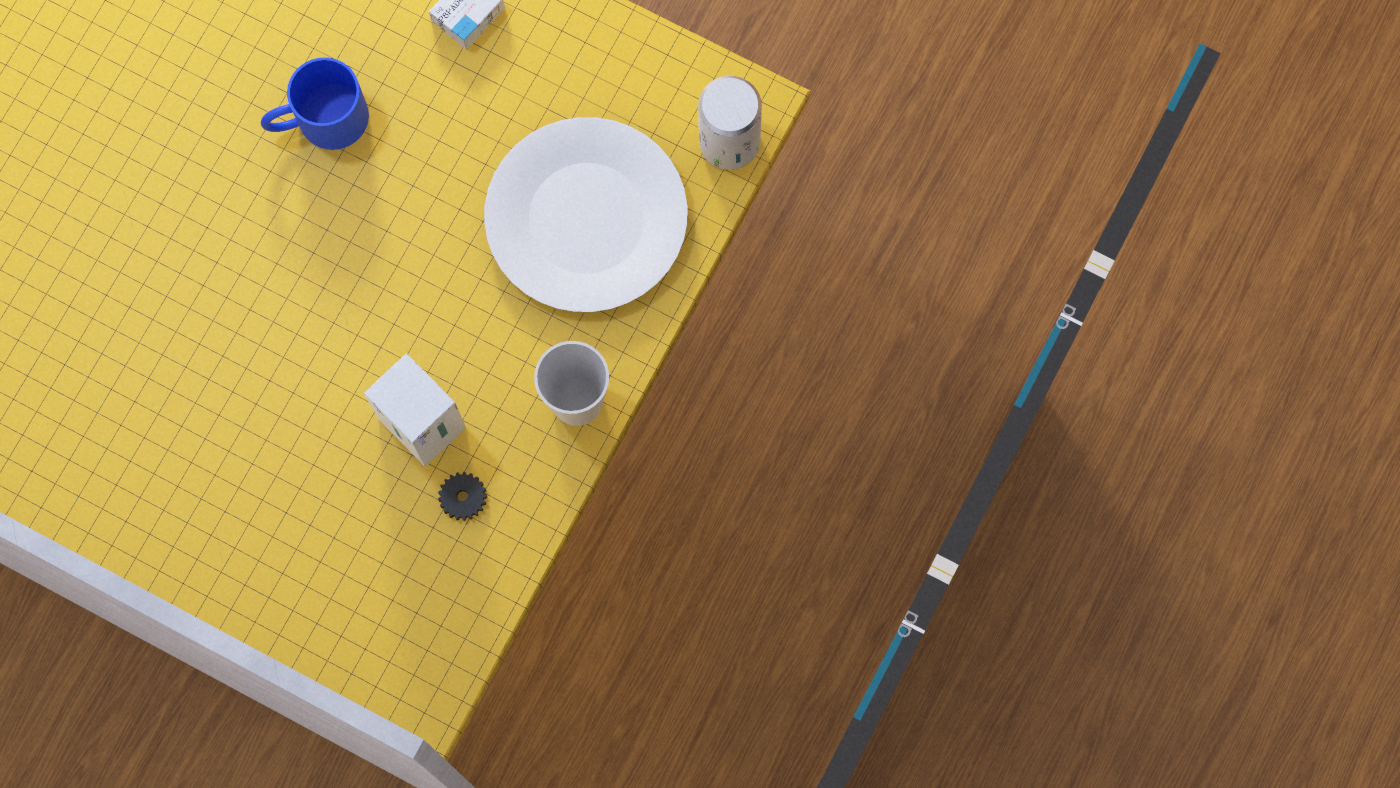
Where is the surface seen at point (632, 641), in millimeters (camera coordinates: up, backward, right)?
(-325, -3497, -89)

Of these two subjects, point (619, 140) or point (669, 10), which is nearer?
point (619, 140)

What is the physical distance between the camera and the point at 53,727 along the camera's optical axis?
3.477m

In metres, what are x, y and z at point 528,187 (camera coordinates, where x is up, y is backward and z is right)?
(0.222, -2.859, -0.184)

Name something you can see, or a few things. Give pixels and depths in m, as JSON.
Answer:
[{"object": "cup", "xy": [572, 381], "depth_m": 2.813}, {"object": "mug", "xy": [323, 105], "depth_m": 2.885}]

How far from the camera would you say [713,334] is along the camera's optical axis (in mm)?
3592

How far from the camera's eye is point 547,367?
2.740 metres

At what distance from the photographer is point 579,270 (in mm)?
2841

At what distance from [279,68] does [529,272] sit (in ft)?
1.192

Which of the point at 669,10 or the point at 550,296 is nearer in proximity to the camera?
the point at 550,296

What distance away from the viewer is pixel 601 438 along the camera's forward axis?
280.3cm

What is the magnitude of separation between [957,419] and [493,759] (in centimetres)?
76.2

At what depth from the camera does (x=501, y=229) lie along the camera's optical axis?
284.0cm

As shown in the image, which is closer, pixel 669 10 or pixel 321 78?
pixel 321 78

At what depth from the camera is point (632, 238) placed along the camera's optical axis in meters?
2.848

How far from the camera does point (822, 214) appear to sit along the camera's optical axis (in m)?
3.629

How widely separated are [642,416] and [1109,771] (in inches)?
30.34

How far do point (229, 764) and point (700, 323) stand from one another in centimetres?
85.2
